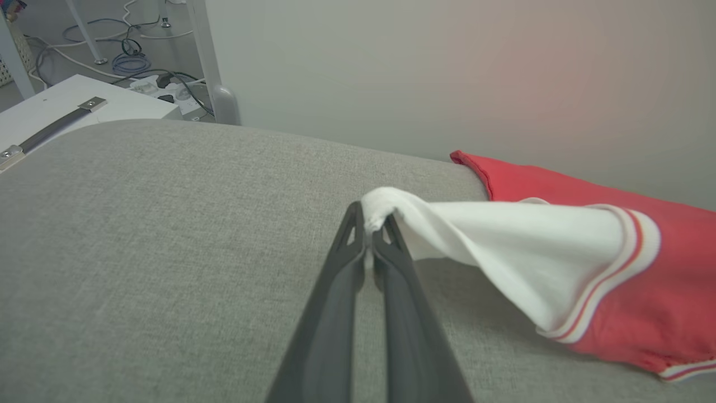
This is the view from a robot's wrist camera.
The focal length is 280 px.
[INFO] the spot at pixel 351,52 camera range: 15 in
[INFO] range to the plain pale wall at 447,67: 15 in
[INFO] the spot at pixel 291,117 depth (from camera): 19 in
[INFO] camera-to-spot at pixel 71,332 distance: 4 in
[INFO] closer one (the spot at pixel 439,80, the spot at pixel 57,253): the spot at pixel 57,253
[INFO] the spot at pixel 543,214 observed depth: 4 in
[INFO] the spot at pixel 144,334 range from camera: 5 in
